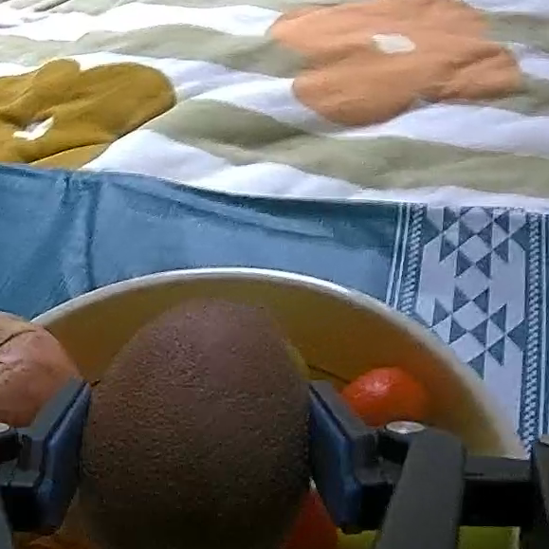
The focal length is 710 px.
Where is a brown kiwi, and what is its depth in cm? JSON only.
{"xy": [195, 437], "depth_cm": 10.9}
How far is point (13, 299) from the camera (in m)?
0.303
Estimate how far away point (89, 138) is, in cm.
70.6
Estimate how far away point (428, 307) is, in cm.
27.1
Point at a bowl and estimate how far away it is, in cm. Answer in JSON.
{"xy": [454, 375], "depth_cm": 20.6}
